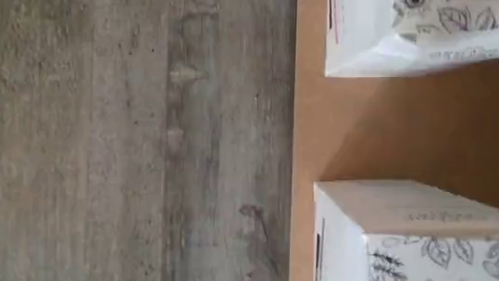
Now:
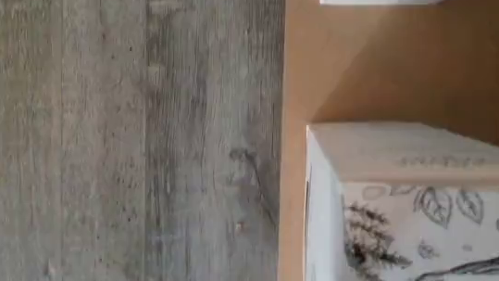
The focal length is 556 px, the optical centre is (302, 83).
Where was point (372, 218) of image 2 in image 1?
[390, 262]
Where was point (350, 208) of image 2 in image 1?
[373, 254]
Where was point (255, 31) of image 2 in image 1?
[263, 98]
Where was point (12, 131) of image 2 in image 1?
[41, 190]
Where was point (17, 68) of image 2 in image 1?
[48, 132]
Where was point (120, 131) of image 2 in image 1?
[141, 189]
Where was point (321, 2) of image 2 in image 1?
[326, 75]
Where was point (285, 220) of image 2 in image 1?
[295, 270]
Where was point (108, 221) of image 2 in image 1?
[127, 274]
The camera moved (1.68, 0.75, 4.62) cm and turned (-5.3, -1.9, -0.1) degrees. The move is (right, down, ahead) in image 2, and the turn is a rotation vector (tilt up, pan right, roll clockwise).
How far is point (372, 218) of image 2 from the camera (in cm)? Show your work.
Same point in image 1: (390, 262)
Lens distortion: small
With the camera's turn undone = (390, 262) rotated by (5.3, 1.9, 0.1) degrees = (406, 208)
Disparity in x = 406 - 372 = 34 px
Pixels from centre = 406 - 302 = 104 px
Depth = (focal length × move right - pixels from centre × move ahead) / disparity = (556 × 1.68 - 104 × 4.62) / 34 = (934.08 - 480.48) / 34 = 453.6 / 34 = 13.3 cm
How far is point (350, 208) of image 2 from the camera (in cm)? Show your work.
Same point in image 1: (373, 254)
Lens distortion: small
With the camera's turn undone = (373, 254) rotated by (5.3, 1.9, 0.1) degrees = (390, 200)
Disparity in x = 390 - 350 = 40 px
Pixels from centre = 390 - 302 = 88 px
Depth = (focal length × move right - pixels from centre × move ahead) / disparity = (556 × 1.68 - 88 × 4.62) / 40 = (934.08 - 406.56) / 40 = 527.52 / 40 = 13.2 cm
